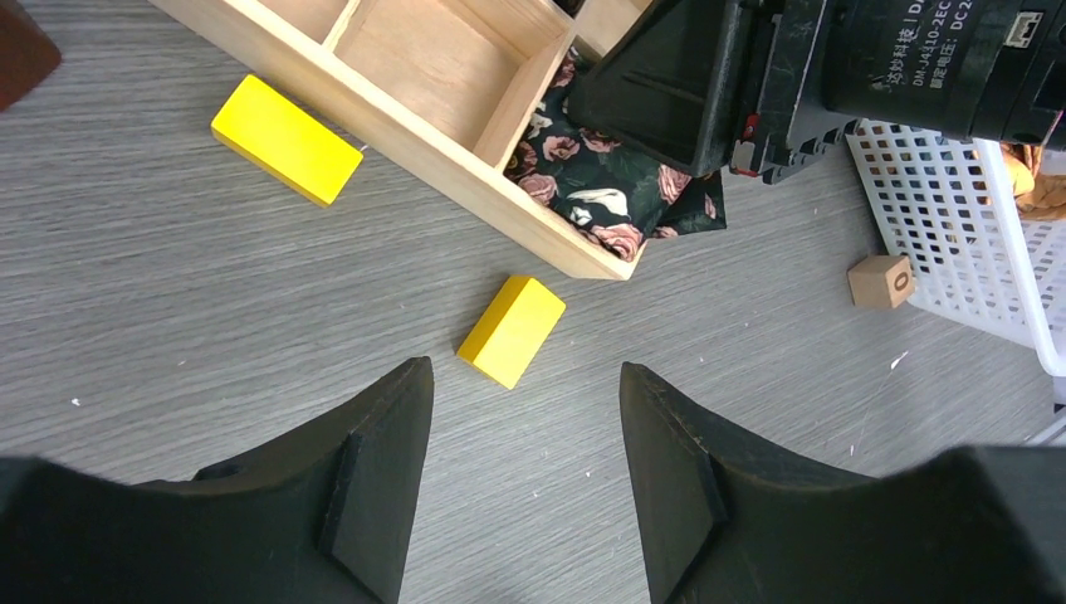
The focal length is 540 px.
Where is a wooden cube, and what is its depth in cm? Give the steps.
Position in the image: (879, 277)
Endpoints: (881, 257), (881, 308)
Size in pixels = 308 - 257 = 51 px
Physical size: about 3.8 cm
Distance from the camera = focal length * physical size / size in pixels = 540 * 3.8 / 51 = 40.2 cm
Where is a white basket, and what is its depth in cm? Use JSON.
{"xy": [934, 179], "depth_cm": 34.4}
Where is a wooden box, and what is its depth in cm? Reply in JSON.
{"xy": [428, 72], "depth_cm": 25.3}
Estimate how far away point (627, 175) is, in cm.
21.9
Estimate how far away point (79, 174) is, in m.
0.200
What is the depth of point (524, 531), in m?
0.298
